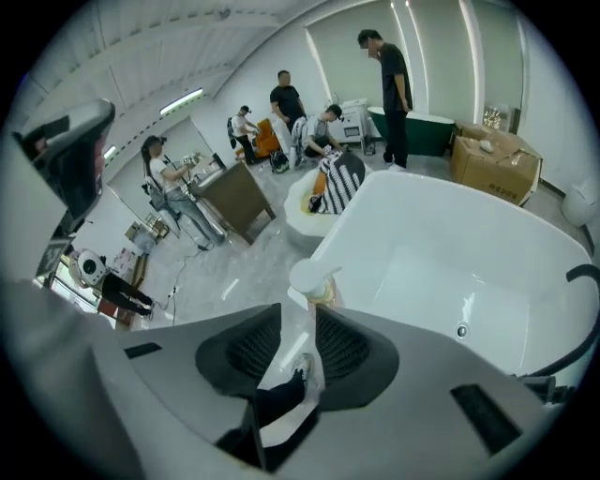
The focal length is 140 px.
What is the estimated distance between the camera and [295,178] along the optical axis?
211.4 centimetres

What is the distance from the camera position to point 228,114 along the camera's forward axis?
339.9 centimetres

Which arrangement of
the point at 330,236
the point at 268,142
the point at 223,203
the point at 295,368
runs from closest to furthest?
the point at 330,236
the point at 295,368
the point at 223,203
the point at 268,142

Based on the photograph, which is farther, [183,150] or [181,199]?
[183,150]

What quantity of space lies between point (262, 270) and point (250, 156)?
11.712ft

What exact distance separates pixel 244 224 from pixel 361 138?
7.047 ft

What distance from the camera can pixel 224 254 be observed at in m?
1.530

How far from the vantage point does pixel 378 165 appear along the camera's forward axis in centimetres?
160.9

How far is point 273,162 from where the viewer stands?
7.475 ft

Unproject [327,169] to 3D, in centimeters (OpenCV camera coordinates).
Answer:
(22.7, -56.5, 109.5)

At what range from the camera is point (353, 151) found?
205.1 cm

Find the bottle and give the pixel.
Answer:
[314,277]

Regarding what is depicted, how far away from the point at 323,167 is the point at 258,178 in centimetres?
193.5

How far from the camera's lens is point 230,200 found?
3.791 feet

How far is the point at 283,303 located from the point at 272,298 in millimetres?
105

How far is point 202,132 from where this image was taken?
132.69 inches

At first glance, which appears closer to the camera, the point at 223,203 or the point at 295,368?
the point at 295,368

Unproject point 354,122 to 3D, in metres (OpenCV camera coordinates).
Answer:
(0.839, -1.770, 1.742)
